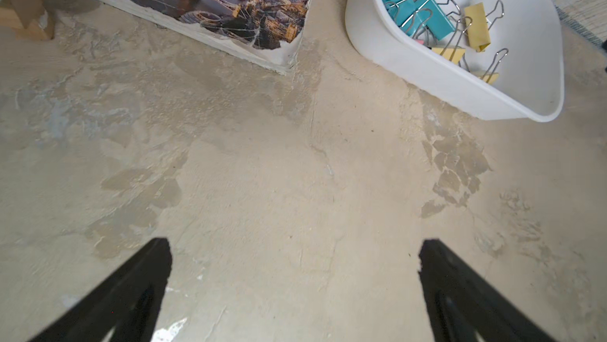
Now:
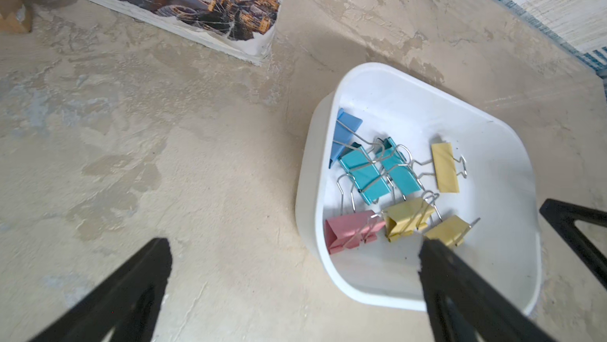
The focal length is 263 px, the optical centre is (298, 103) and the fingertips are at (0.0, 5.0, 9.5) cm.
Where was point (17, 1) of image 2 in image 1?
[40, 7]
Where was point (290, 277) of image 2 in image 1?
[313, 302]
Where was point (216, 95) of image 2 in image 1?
[239, 106]
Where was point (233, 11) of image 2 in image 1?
[259, 17]
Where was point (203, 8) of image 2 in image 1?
[228, 14]
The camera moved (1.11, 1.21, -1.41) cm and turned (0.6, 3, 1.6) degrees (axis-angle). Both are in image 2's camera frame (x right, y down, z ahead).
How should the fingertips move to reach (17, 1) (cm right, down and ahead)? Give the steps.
Match in image 1: (40, 7)
Lens distortion: small
With the camera's turn undone = (40, 7) rotated by (-0.6, -3, -1.6) degrees = (10, 13)
Disparity in y = 13 - 1 = 12 px
Pixels from centre = 13 - 103 = -90 px
Depth = (focal length * move down - pixels from centre * move ahead) / disparity = (263 * 1.21 - (-90) * (-1.41)) / 12 = (318.23 - 126.9) / 12 = 191.33 / 12 = 15.9 cm
Right of the camera ≈ -17.0 cm
Down from the camera ≈ -5.8 cm
Offset = (right, down, depth) - fingertips = (-17.0, -5.8, 15.9) - (0.0, 5.0, 9.5) = (-17.0, -10.8, 6.4) cm
Between the fingers? no
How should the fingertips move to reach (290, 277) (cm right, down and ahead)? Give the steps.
Match in image 1: (313, 302)
Lens distortion: small
With the camera's turn undone = (313, 302) rotated by (-0.6, -3, -1.6) degrees = (305, 306)
Disparity in y = 306 - 277 = 29 px
Pixels from centre = 306 - 103 = 203 px
Depth = (focal length * move down - pixels from centre * move ahead) / disparity = (263 * 1.21 - 203 * (-1.41)) / 29 = (318.23 - (-286.23)) / 29 = 604.46 / 29 = 20.8 cm
Right of the camera ≈ -0.6 cm
Down from the camera ≈ 12.9 cm
Offset = (right, down, depth) - fingertips = (-0.6, 12.9, 20.8) - (0.0, 5.0, 9.5) = (-0.6, 7.9, 11.3) cm
Between the fingers? no
